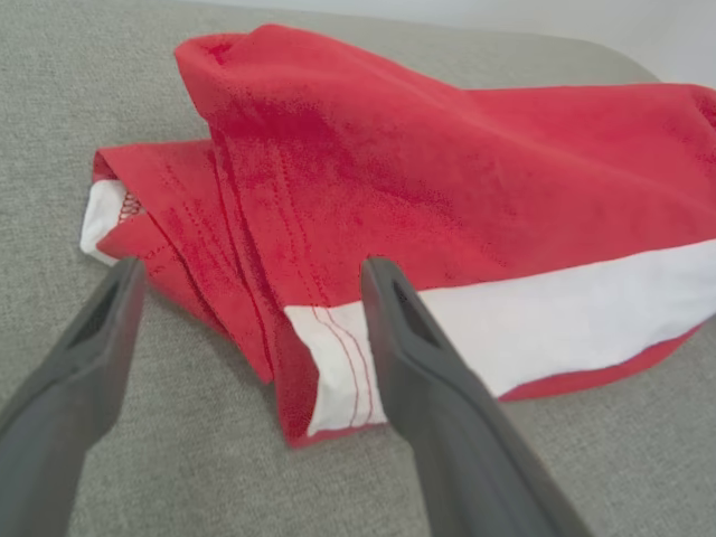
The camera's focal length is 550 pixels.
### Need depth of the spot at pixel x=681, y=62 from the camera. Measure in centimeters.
Maybe 98.8 centimeters.

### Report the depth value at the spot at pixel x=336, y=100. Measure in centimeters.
Close to 15.9 centimeters.

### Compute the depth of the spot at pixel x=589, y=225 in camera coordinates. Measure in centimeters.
Close to 19.7 centimeters.

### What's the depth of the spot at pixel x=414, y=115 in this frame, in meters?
0.168 meters from the camera.

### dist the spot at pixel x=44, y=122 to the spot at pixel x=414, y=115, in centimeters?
About 12.8 centimeters.

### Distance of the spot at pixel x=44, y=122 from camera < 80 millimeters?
no

